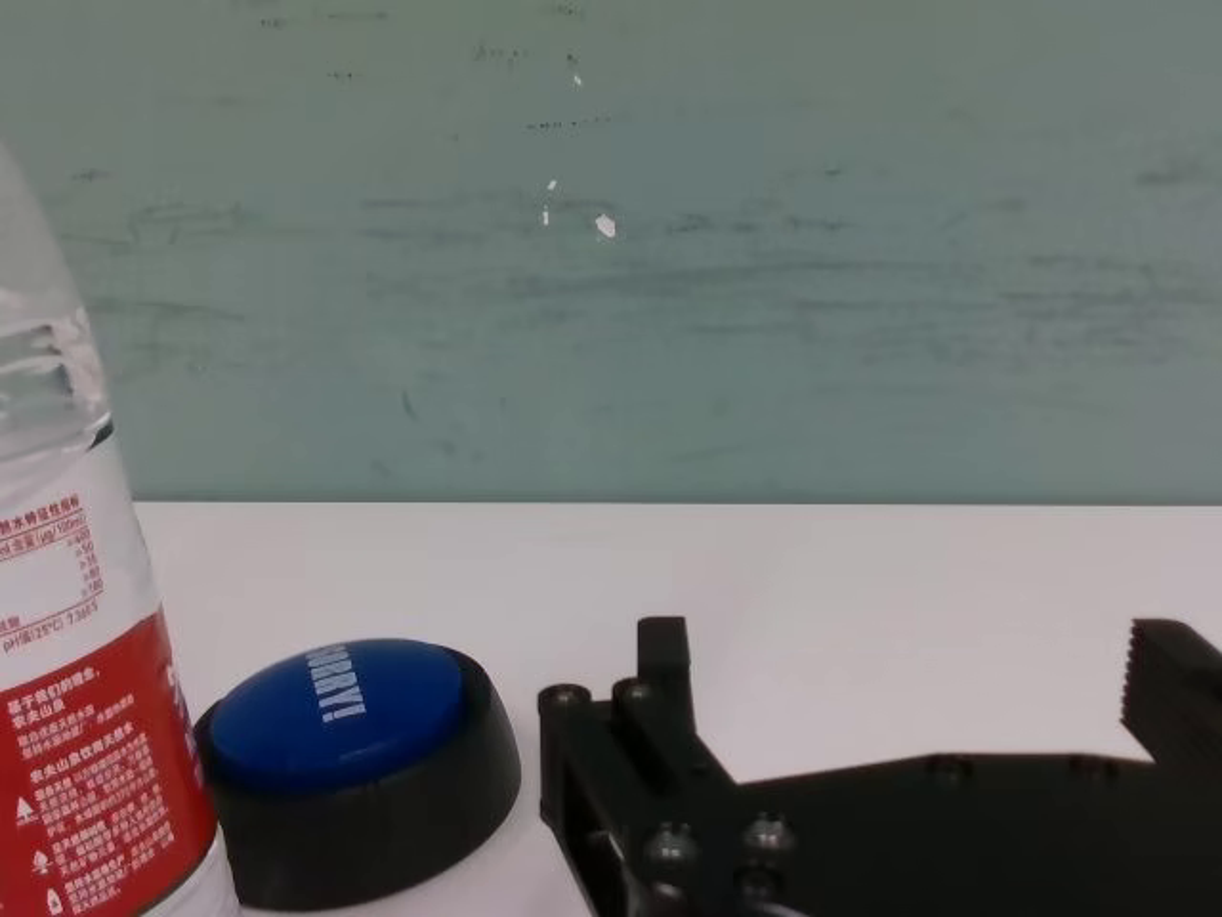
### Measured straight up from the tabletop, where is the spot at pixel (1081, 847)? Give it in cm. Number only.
11.1

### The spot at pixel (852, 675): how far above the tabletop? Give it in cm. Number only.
0.0

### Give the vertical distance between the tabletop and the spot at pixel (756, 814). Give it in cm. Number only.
11.4

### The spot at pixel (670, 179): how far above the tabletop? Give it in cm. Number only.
13.9

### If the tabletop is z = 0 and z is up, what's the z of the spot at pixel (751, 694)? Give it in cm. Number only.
0.0

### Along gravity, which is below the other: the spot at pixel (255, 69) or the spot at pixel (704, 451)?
spot at pixel (704, 451)

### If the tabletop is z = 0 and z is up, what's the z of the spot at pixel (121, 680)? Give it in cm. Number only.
8.5

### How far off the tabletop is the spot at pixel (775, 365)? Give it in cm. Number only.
6.1

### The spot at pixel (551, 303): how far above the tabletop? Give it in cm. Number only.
9.1

